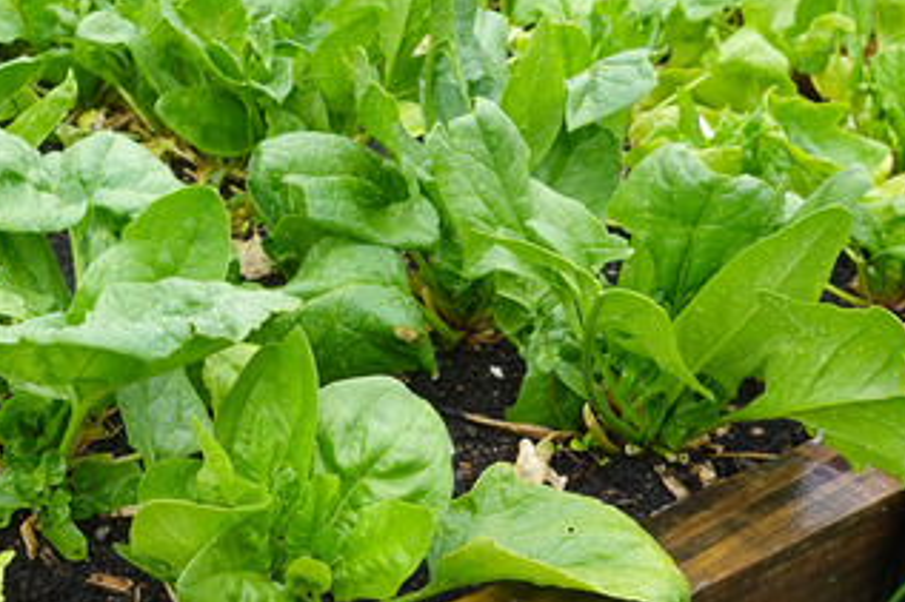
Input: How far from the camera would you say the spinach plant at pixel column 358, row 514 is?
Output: approx. 34.1 inches
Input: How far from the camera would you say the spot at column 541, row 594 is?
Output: approx. 34.4 inches
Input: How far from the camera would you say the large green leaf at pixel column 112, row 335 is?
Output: approx. 32.1 inches
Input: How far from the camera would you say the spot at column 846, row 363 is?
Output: approx. 35.6 inches
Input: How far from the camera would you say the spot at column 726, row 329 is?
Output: approx. 36.8 inches
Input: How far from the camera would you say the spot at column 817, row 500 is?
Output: approx. 37.8 inches
